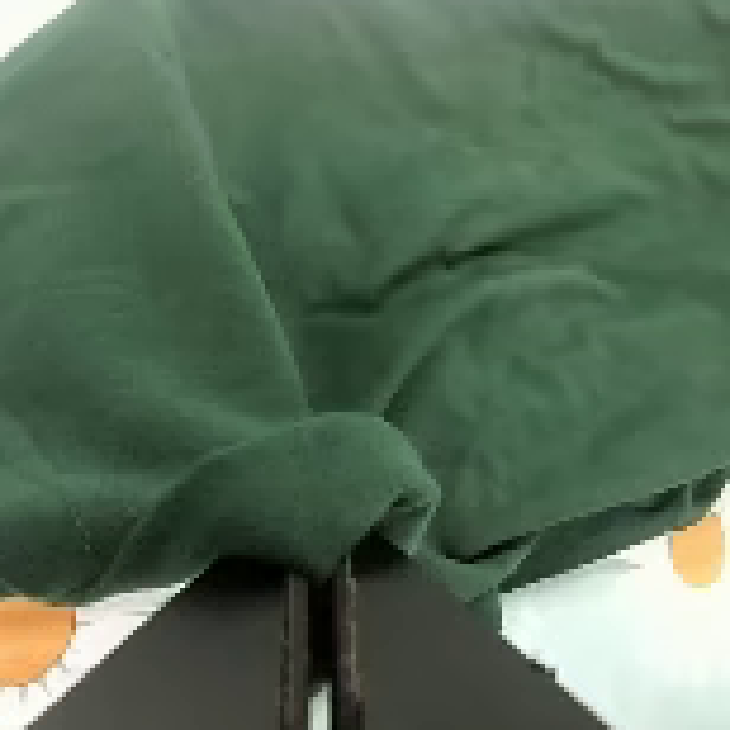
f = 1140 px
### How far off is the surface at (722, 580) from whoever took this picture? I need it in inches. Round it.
21 inches, roughly.

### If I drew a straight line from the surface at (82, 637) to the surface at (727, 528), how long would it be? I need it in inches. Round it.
It comes to 12 inches.

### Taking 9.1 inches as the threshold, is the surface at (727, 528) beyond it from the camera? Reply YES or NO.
YES.

